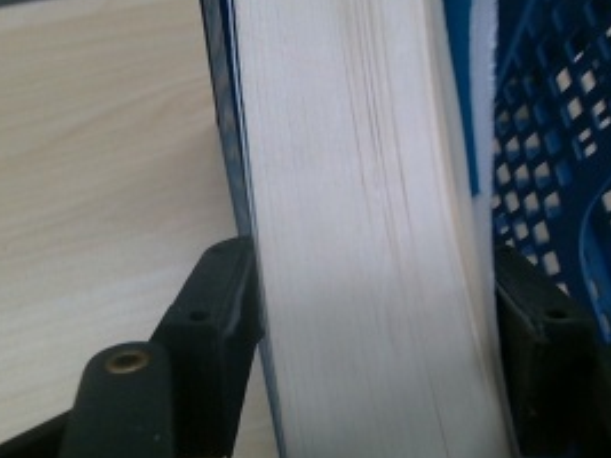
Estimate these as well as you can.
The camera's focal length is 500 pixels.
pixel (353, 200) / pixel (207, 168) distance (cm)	27
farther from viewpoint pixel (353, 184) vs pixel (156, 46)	pixel (156, 46)
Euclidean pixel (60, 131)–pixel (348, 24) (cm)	30
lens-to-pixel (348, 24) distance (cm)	9
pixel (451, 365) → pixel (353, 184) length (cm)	3
